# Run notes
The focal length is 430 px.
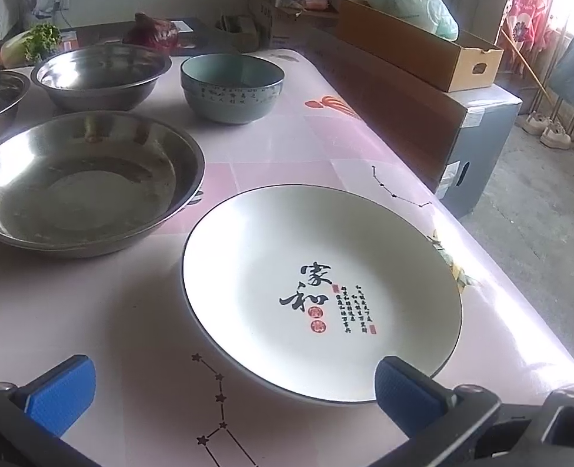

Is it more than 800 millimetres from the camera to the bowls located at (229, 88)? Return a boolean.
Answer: False
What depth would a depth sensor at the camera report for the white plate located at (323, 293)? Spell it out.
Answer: Two hundred ninety-nine millimetres
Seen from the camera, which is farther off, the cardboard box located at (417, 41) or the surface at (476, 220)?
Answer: The surface at (476, 220)
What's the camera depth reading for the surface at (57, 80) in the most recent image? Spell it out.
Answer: Four hundred seventy-one millimetres
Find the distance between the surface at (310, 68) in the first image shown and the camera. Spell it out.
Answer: Seven hundred twelve millimetres
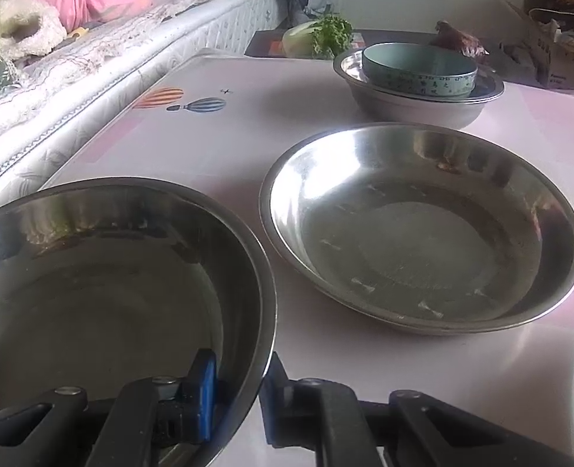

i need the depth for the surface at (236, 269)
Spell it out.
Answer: One hundred sixty-four millimetres
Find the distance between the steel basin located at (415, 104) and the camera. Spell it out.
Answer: Three hundred forty-nine millimetres
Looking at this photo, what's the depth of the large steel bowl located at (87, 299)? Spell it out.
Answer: One hundred eighty-eight millimetres
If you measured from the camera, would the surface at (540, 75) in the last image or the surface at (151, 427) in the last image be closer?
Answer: The surface at (151, 427) in the last image
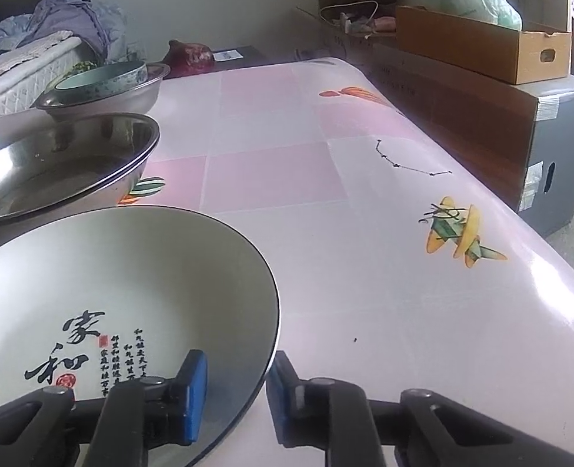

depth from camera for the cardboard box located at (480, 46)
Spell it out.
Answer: Eight hundred fifty-five millimetres
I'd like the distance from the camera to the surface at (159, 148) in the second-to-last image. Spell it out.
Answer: Three hundred eighty-four millimetres
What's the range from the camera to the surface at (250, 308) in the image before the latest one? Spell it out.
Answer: One hundred forty-seven millimetres
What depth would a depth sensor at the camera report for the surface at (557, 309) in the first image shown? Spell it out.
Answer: One thousand one hundred ten millimetres
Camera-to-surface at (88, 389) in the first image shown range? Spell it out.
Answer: One hundred seven millimetres
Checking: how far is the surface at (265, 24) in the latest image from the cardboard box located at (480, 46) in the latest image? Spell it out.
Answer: One thousand two hundred ninety-four millimetres
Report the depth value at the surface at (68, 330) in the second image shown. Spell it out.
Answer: One hundred seventy-eight millimetres
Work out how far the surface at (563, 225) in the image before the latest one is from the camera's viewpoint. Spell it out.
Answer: Two hundred thirty-two millimetres
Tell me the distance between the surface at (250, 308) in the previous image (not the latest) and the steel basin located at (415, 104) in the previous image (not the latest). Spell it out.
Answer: Two hundred seventy millimetres
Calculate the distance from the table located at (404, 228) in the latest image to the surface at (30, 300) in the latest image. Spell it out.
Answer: Two hundred nineteen millimetres
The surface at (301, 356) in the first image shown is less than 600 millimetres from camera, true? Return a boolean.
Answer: True
